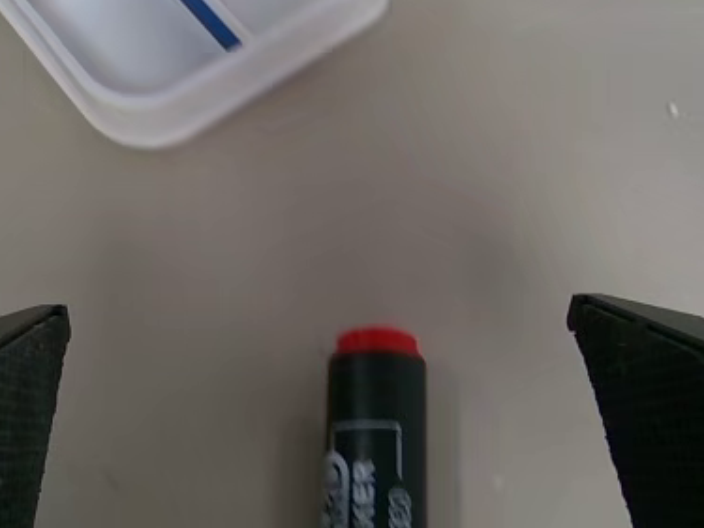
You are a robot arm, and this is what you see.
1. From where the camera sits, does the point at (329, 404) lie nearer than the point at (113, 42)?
yes
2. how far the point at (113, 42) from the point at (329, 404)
11.6 cm
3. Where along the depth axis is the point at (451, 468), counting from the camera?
15.3 cm
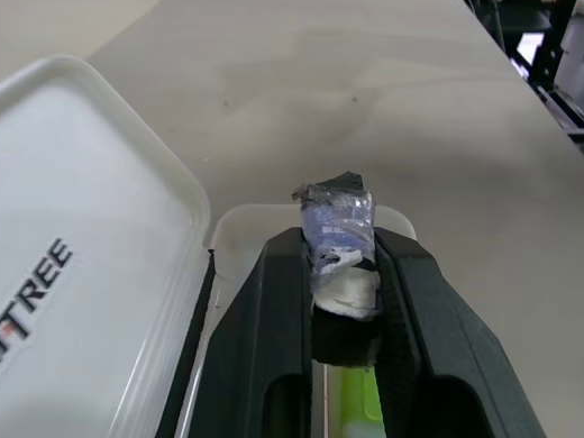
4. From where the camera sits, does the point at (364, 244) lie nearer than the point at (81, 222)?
yes
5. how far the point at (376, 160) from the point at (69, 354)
18.8 cm
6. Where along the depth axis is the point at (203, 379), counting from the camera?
6.2 cm
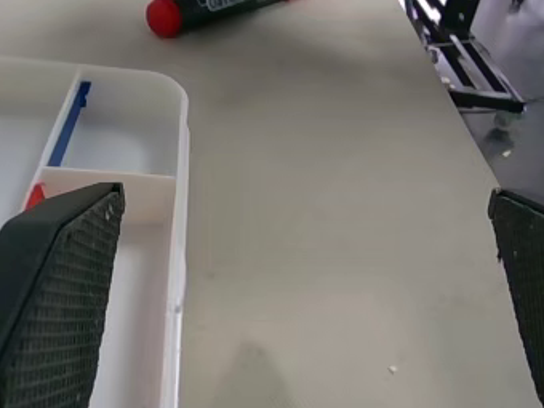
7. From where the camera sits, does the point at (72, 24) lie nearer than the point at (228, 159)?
no
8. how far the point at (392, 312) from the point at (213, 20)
18.4 cm
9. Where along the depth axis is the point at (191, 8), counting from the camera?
28.4 cm
